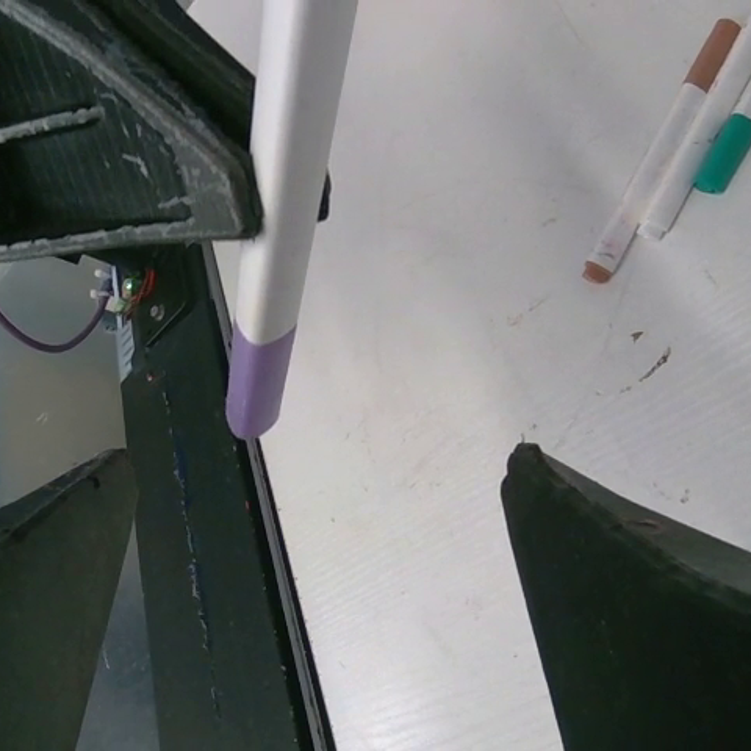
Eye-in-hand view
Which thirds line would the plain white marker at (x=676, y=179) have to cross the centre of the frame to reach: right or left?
left
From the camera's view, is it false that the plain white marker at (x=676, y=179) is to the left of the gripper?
yes
